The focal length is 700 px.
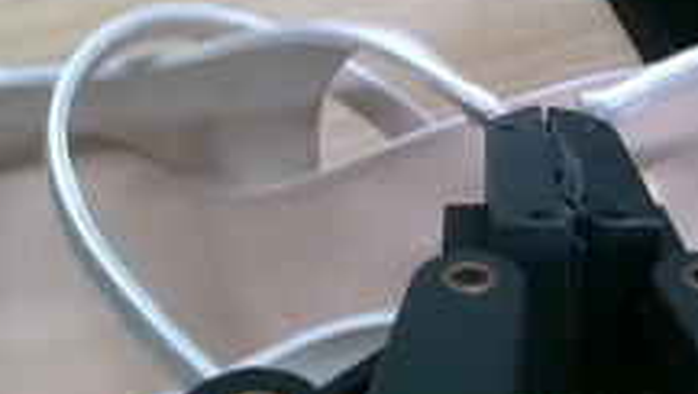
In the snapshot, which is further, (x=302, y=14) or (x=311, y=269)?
(x=302, y=14)

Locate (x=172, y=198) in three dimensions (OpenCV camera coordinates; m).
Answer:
(-0.040, 0.000, 0.176)

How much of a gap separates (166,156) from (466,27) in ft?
0.299

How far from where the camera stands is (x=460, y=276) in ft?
0.253

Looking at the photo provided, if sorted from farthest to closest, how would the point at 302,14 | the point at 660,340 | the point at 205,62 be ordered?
the point at 302,14, the point at 205,62, the point at 660,340

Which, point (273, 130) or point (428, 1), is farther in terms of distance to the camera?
point (428, 1)

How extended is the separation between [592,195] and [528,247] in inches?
0.46

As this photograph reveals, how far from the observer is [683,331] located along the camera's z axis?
0.064m

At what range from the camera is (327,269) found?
0.171 meters

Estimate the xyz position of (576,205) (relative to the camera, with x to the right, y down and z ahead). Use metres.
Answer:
(0.028, 0.001, 0.084)

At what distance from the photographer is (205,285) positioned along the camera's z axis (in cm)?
17.0

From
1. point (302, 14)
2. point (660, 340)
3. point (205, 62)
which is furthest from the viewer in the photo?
point (302, 14)

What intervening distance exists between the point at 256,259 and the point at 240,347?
0.067 feet

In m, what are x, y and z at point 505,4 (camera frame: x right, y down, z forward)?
(0.048, -0.059, 0.208)

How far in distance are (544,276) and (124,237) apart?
4.62 inches

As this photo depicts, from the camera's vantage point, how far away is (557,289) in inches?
3.14

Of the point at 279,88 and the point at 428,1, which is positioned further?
the point at 428,1

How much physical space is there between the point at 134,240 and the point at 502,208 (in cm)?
11.1

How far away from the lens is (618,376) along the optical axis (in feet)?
0.272

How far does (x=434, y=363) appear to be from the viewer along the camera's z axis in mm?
63

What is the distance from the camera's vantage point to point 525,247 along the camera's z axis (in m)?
0.080

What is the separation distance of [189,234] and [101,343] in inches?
1.16

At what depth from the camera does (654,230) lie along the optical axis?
0.251 ft
